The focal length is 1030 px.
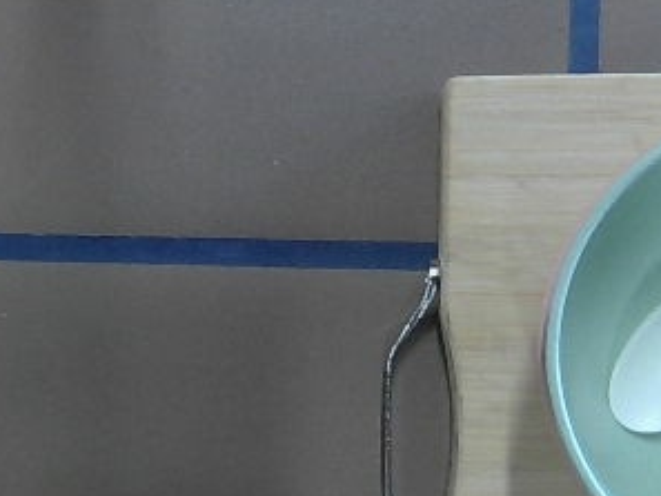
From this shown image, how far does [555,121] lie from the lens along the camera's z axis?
0.354m

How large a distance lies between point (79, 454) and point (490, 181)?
0.174 m

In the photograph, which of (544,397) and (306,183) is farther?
(306,183)

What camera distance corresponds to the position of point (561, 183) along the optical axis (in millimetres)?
352

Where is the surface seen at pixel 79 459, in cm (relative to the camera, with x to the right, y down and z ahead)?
(-9.1, 7.7, 36.3)

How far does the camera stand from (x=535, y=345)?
34.9cm

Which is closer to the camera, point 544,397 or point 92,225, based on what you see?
point 544,397

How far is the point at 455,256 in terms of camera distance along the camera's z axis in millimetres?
352

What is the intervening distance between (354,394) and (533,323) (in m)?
0.066

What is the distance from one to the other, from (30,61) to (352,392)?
170 mm

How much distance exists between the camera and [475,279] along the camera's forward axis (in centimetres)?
35.1

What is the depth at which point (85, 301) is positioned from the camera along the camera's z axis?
368mm

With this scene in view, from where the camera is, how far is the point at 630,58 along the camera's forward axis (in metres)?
0.372

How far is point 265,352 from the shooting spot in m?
0.365

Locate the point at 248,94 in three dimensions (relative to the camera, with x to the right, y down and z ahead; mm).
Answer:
(-30, -55, 373)

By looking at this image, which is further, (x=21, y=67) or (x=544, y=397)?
(x=21, y=67)

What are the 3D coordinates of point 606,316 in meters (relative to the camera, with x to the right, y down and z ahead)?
(0.082, 0.021, 0.318)

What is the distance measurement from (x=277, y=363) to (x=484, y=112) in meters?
0.112

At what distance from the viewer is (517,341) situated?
349 mm

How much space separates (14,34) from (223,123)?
8.6cm

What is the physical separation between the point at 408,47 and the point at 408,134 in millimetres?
31
